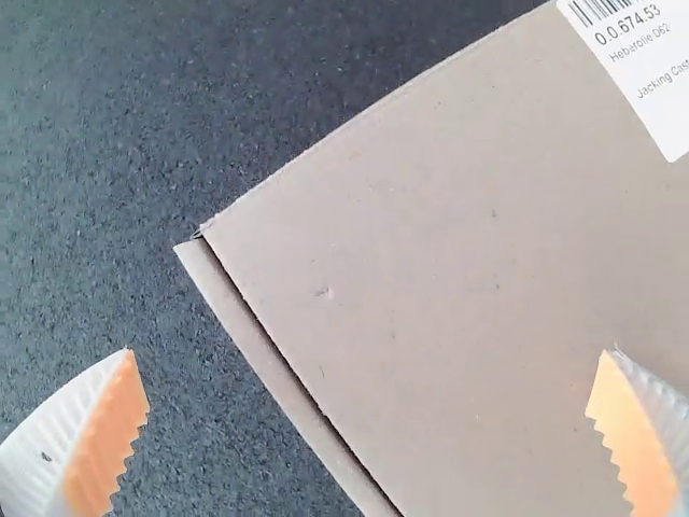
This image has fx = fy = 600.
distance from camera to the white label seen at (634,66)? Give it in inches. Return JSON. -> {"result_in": 4.5}
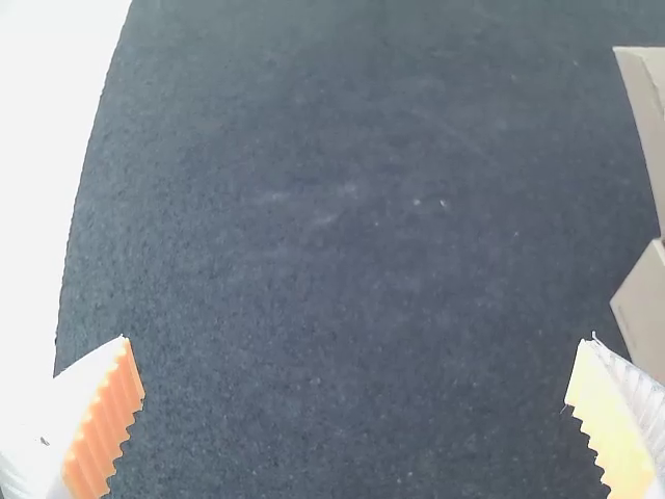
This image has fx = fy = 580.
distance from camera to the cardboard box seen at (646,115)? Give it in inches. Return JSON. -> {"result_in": 11.6}
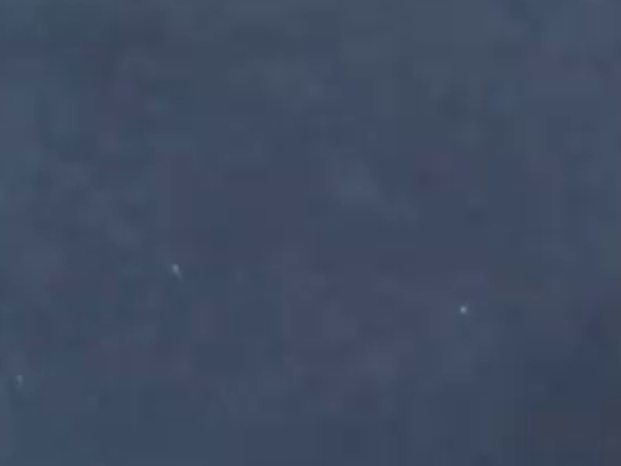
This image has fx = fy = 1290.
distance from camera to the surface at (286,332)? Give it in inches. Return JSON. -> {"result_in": 20.4}
